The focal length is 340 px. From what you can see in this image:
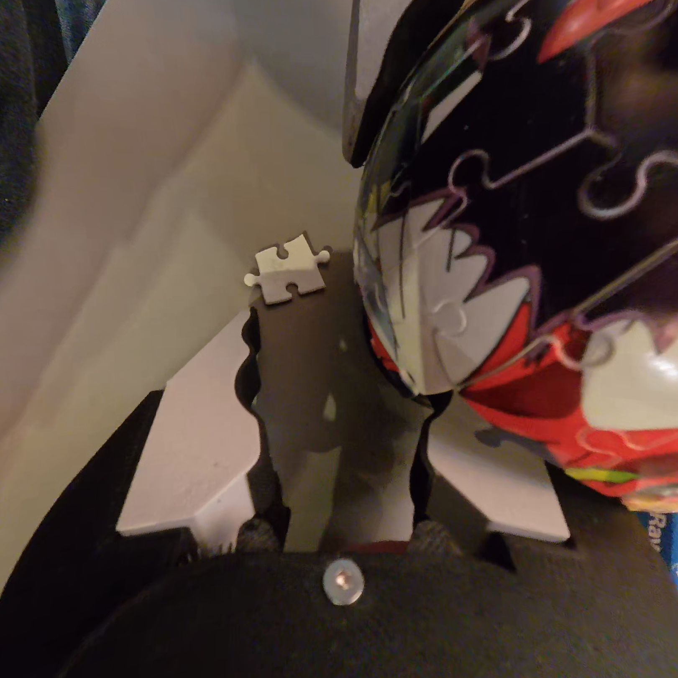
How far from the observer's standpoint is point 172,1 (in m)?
0.19

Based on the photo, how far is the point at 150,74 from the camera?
17.5cm

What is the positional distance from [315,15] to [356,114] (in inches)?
6.43

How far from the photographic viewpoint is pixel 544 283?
0.04 meters

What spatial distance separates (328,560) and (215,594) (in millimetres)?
17

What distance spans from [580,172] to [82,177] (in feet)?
0.64

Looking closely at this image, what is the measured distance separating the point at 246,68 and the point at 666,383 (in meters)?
0.22

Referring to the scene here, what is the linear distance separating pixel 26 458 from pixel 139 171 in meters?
0.13

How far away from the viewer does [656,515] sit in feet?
0.35

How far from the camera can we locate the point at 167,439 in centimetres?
7.6

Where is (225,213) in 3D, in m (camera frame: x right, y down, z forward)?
(-0.054, -0.059, 0.162)

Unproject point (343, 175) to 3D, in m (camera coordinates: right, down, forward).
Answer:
(0.002, -0.083, 0.174)

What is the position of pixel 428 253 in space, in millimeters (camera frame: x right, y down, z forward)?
(15, -14, 57)

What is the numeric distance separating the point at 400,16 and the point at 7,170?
152 mm

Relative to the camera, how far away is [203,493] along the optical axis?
6.4cm

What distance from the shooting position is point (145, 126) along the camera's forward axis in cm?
16.8

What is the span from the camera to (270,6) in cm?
19.5

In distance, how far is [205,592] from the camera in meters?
0.05
